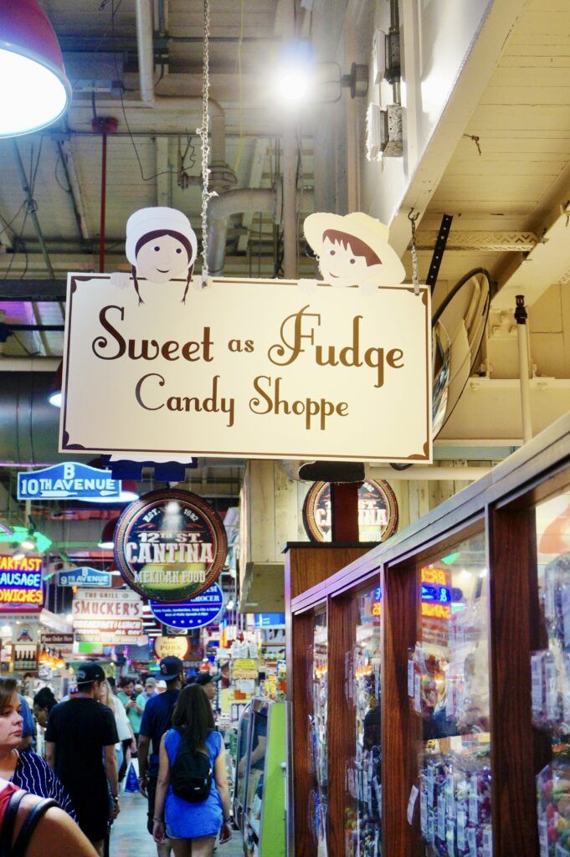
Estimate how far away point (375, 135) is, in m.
3.393
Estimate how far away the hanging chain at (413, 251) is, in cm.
351.0
